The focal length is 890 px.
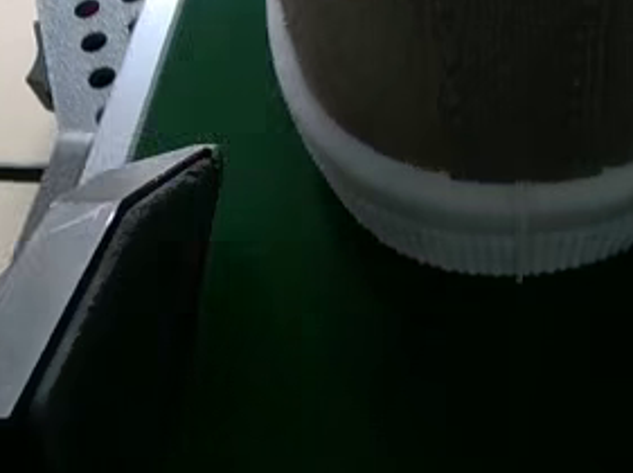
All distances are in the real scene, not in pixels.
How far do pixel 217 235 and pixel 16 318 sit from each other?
4.4cm

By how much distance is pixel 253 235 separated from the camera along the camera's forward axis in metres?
0.110

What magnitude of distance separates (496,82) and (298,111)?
0.092ft

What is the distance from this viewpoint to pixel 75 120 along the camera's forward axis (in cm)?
17.2

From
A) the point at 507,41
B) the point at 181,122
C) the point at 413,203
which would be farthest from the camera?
the point at 181,122

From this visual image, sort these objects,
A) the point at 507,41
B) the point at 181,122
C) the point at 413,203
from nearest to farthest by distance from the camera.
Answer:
the point at 507,41
the point at 413,203
the point at 181,122

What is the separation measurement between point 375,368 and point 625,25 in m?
0.048

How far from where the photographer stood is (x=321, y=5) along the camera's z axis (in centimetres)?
7.6

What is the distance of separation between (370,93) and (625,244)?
37 mm

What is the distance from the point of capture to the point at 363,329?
0.102 m

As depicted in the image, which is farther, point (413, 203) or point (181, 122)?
point (181, 122)

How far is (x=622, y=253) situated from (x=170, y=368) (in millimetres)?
50

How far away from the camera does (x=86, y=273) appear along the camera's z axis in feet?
0.239

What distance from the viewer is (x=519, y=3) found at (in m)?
0.066

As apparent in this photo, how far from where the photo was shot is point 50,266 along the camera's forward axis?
0.073 metres

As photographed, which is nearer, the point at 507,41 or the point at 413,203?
the point at 507,41

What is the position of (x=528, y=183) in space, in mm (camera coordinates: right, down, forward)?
(20, -5, 82)

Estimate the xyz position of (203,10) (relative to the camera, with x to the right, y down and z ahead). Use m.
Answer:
(-0.017, -0.034, 0.134)

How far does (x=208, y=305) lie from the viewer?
107 mm

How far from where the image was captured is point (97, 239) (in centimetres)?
7.6

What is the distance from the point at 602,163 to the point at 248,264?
0.149ft

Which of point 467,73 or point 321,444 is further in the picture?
point 321,444

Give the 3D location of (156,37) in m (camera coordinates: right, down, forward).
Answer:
(-0.023, -0.030, 0.134)
